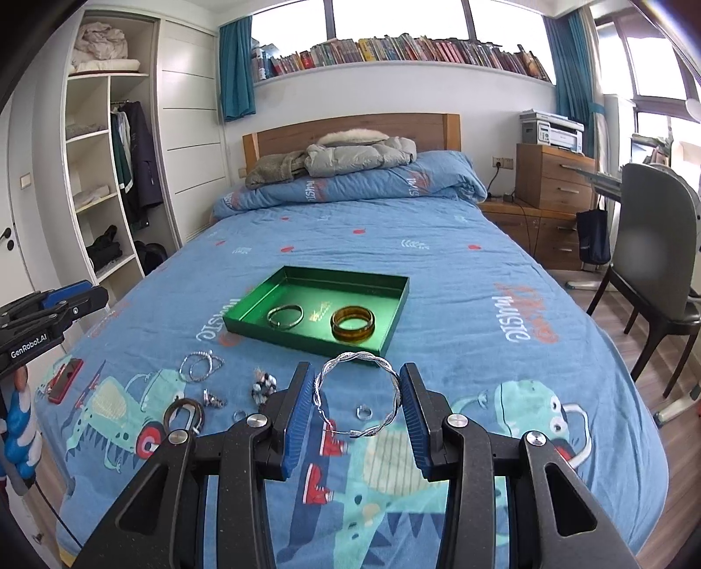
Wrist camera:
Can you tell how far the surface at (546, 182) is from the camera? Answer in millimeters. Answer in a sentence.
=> The estimated depth of the surface at (546, 182) from the camera is 1273 millimeters.
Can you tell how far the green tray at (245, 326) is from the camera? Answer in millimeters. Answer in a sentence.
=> The estimated depth of the green tray at (245, 326) from the camera is 442 millimeters.
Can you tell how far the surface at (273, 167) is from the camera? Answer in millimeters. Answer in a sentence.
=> The estimated depth of the surface at (273, 167) from the camera is 1351 millimeters.
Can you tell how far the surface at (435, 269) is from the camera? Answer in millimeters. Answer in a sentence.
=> The estimated depth of the surface at (435, 269) from the camera is 623 millimeters.
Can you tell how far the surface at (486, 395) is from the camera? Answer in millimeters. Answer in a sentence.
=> The estimated depth of the surface at (486, 395) from the camera is 307 millimeters.
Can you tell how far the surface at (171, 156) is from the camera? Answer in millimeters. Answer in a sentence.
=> The estimated depth of the surface at (171, 156) from the camera is 1214 millimeters.
